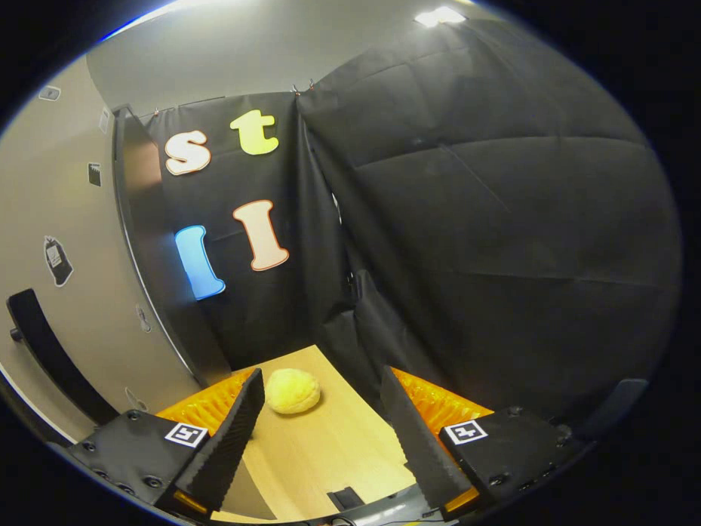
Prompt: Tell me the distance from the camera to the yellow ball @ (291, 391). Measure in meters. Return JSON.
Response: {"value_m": 0.550}

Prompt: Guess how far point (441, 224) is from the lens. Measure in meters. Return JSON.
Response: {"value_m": 0.583}

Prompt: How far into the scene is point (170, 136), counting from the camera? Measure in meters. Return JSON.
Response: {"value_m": 0.613}

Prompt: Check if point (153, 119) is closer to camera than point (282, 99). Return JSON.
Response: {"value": true}

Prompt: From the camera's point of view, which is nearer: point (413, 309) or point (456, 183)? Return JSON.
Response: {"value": "point (456, 183)"}

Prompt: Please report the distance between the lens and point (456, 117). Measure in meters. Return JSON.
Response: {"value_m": 0.465}

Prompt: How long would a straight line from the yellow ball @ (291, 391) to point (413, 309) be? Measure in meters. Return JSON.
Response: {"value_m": 0.466}

